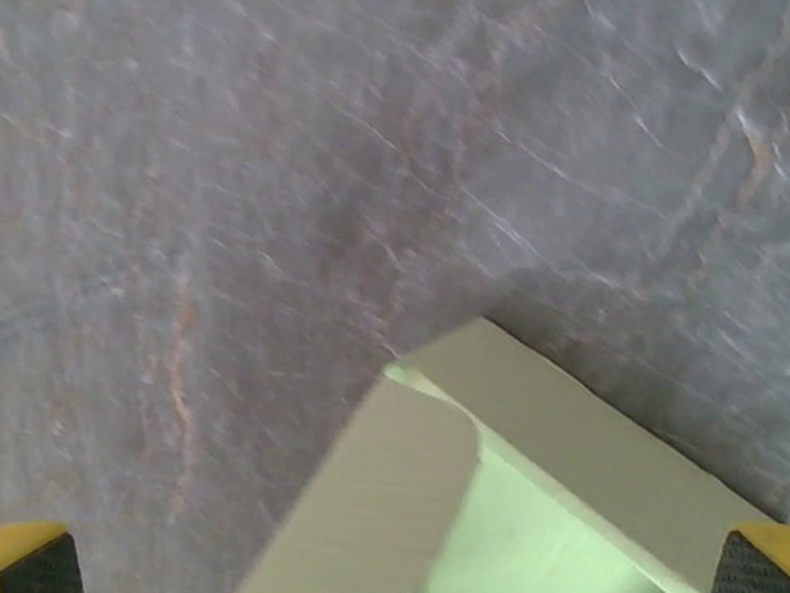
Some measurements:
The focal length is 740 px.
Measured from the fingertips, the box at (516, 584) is 18 centimeters away.
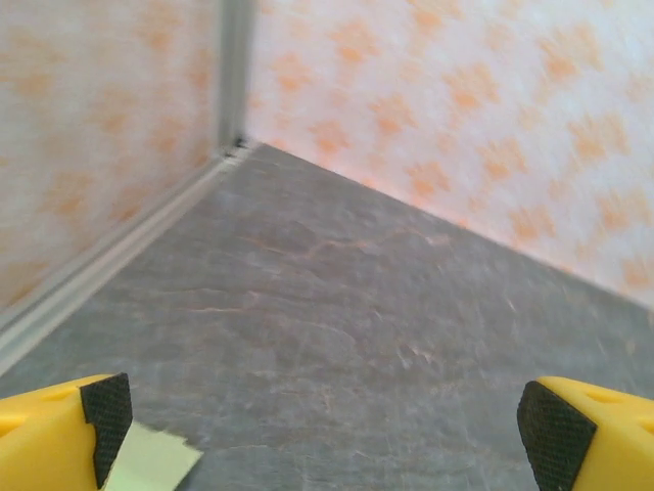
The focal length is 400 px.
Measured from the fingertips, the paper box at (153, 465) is 24 centimeters away.
